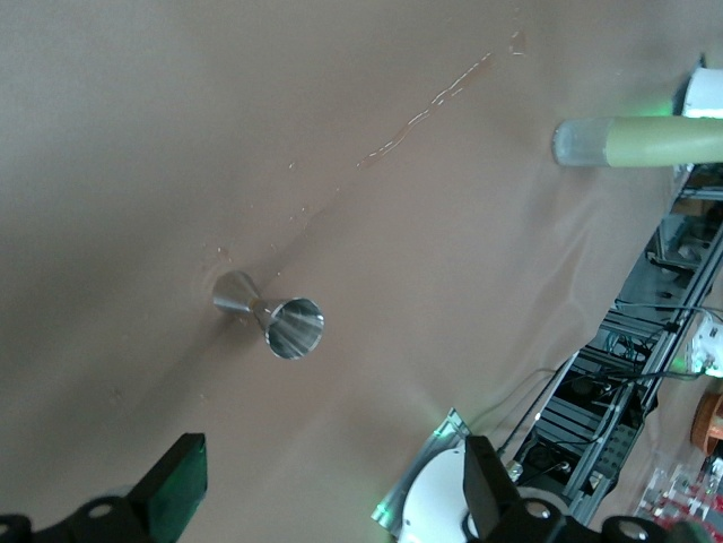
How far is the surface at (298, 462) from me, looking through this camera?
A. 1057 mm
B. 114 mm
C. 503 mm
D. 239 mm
C.
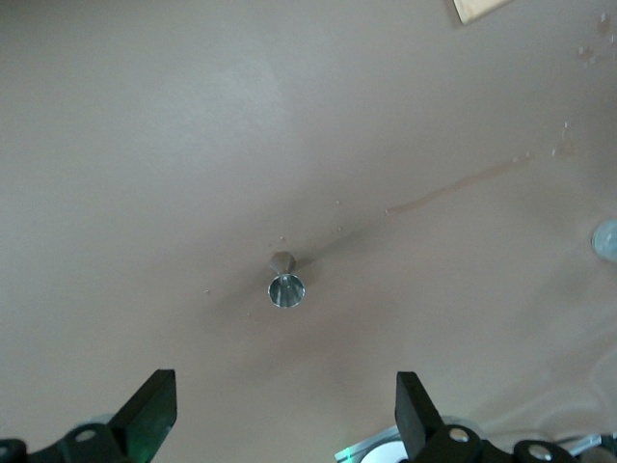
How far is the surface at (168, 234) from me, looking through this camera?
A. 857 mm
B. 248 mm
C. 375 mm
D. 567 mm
D.
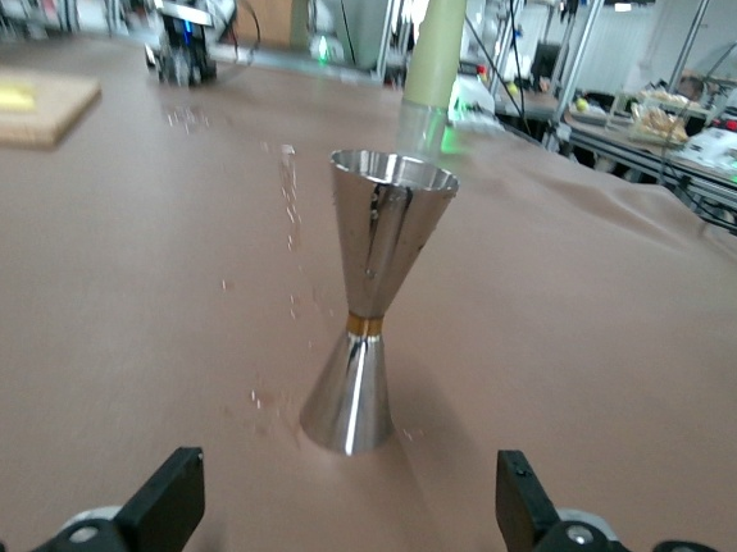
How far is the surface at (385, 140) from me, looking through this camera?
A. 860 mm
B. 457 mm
A.
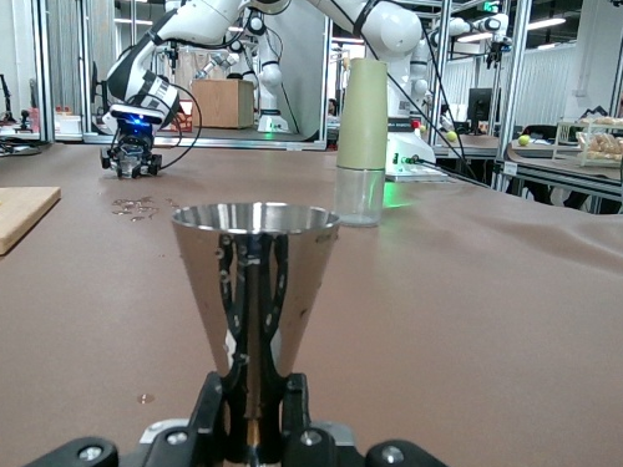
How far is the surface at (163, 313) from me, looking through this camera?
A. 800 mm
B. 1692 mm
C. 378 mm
C.
